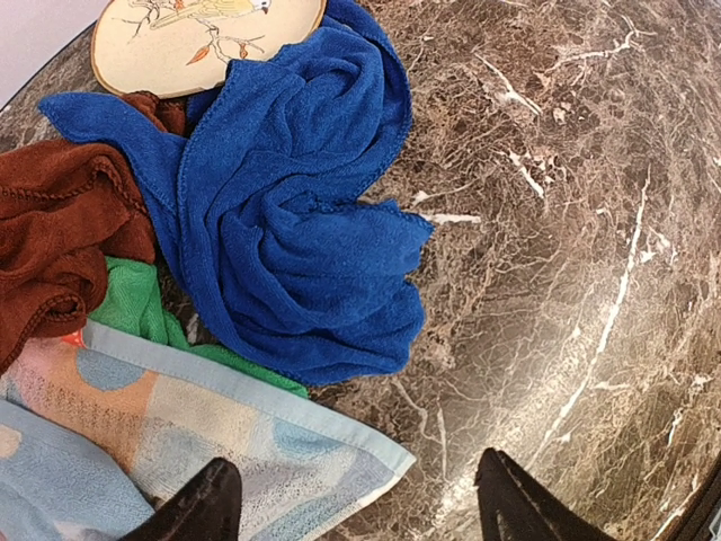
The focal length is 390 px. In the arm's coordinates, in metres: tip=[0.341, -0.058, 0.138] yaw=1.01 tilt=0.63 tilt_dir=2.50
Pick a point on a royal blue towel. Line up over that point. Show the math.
Royal blue towel: pixel (282, 225)
Where the gripper would land: (346, 411)
Gap right in the picture ≈ -0.032 m
Gap up in the picture ≈ 0.096 m
Picture right, in the arm's axes = (cos(yaw), sin(yaw)) = (cos(1.01), sin(1.01)) = (0.532, 0.847)
Picture up, in the arm's axes = (-sin(yaw), cos(yaw)) = (-0.847, 0.532)
Move = gap right * picture right + gap up * picture up = -0.032 * (0.532, 0.847) + 0.096 * (-0.847, 0.532) = (-0.098, 0.024) m
New position = tip + move = (0.341, -0.058) + (-0.098, 0.024) = (0.243, -0.034) m
Distance to move = sqrt((-0.098)^2 + 0.024^2) = 0.101 m
Lined up already (within 0.02 m)? 0.101 >= 0.02, so no
